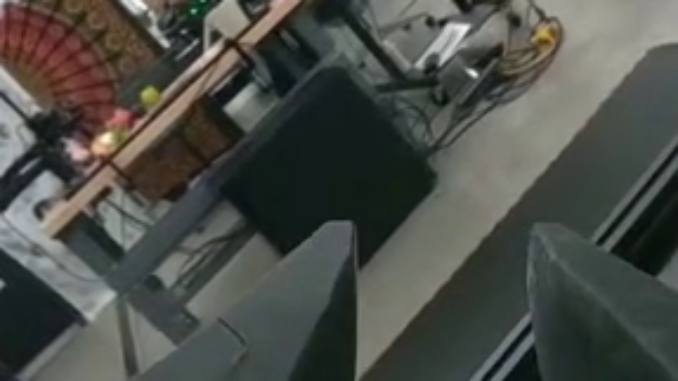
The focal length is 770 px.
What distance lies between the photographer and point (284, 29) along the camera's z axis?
9.765 feet

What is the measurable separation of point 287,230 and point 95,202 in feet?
2.174

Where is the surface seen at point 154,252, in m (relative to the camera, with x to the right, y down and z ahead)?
(-0.622, 0.203, 2.655)

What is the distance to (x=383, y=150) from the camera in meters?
2.685

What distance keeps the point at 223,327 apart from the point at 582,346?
3.9 centimetres

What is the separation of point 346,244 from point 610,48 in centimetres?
248.9

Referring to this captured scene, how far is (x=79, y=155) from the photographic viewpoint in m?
2.885

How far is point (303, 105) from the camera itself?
2.600 m

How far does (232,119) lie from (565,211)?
156.4 centimetres

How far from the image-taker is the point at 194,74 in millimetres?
2818

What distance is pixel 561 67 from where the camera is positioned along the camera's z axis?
2.558 meters

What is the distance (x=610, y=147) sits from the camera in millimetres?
1979

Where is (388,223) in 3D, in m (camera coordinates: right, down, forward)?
(0.177, 0.113, 2.725)

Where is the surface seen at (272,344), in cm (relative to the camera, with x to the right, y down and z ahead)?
(-0.6, 1.4, 7.1)

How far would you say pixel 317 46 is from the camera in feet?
10.023

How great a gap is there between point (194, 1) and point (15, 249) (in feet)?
5.935

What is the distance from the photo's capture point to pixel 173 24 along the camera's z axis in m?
3.003
